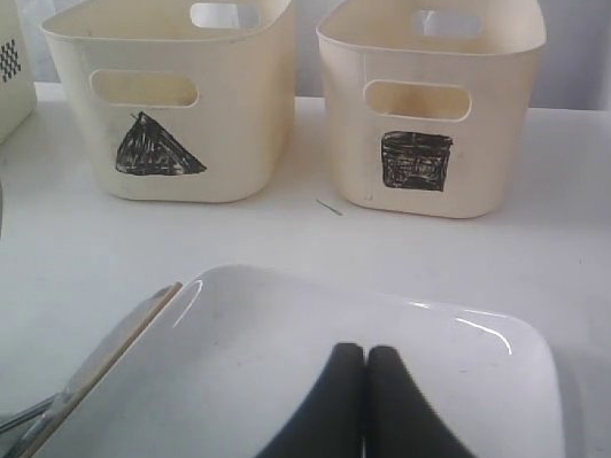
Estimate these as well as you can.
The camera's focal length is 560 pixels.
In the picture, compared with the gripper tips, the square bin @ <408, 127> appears higher.
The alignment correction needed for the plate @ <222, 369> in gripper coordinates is 9 cm left and 14 cm down.
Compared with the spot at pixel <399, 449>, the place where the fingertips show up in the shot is higher.
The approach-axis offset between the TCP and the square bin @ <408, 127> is 37 cm.
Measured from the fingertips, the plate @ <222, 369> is 28 cm away.
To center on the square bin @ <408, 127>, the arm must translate right.
